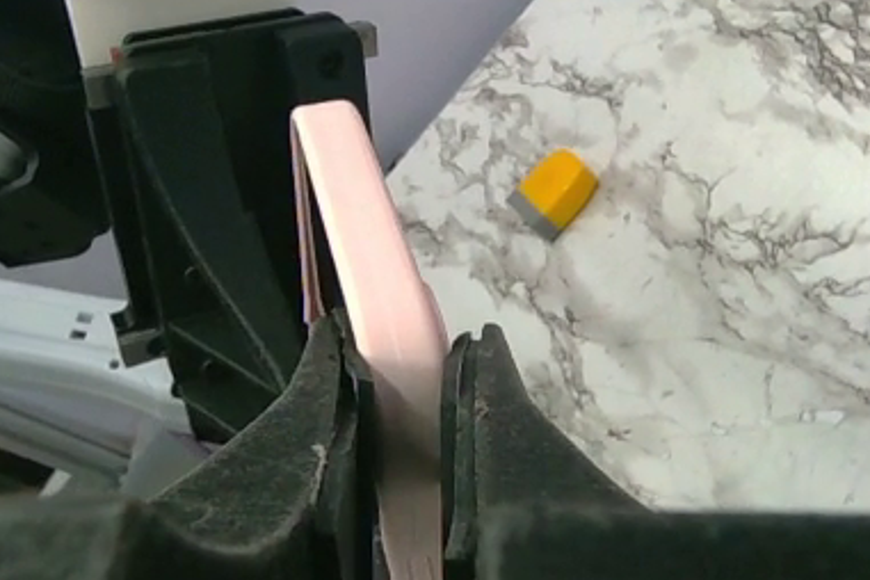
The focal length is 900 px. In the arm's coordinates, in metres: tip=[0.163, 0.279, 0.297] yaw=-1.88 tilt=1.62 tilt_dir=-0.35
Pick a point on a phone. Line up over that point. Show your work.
Phone: pixel (398, 329)
Going straight down, the gripper lands at: (428, 345)
Gap right in the picture ≈ 0.011 m, ignoring height (the point only appears left of the landing spot because of the viewpoint)
Gap up in the picture ≈ -0.012 m
Picture right, in the arm's axes = (cos(yaw), sin(yaw)) = (cos(-1.88), sin(-1.88)) = (-0.304, -0.953)
Picture up, in the arm's axes = (-sin(yaw), cos(yaw)) = (0.953, -0.304)
Move = gap right · picture right + gap up · picture up = 0.011 · (-0.304, -0.953) + (-0.012) · (0.953, -0.304) = (-0.015, -0.007) m
New position = tip + move = (0.163, 0.279) + (-0.015, -0.007) = (0.148, 0.272) m
Length of the move = √((-0.015)² + (-0.007)²) = 0.017 m
Lined up already (within 0.02 m)? 0.017 < 0.02, so yes
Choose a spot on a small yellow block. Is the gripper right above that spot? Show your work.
Small yellow block: pixel (560, 186)
Going straight down, the gripper lands at: (428, 345)
Gap right in the picture ≈ -0.126 m, ignoring height (the point only appears right of the landing spot because of the viewpoint)
Gap up in the picture ≈ 0.325 m
Picture right, in the arm's axes = (cos(yaw), sin(yaw)) = (cos(-1.88), sin(-1.88)) = (-0.304, -0.953)
Picture up, in the arm's axes = (-sin(yaw), cos(yaw)) = (0.953, -0.304)
Move = gap right · picture right + gap up · picture up = -0.126 · (-0.304, -0.953) + 0.325 · (0.953, -0.304) = (0.348, 0.021) m
New position = tip + move = (0.163, 0.279) + (0.348, 0.021) = (0.511, 0.300) m
Length of the move = √(0.348² + 0.021²) = 0.349 m
Lined up (within 0.02 m)? 0.349 ≥ 0.02, so no
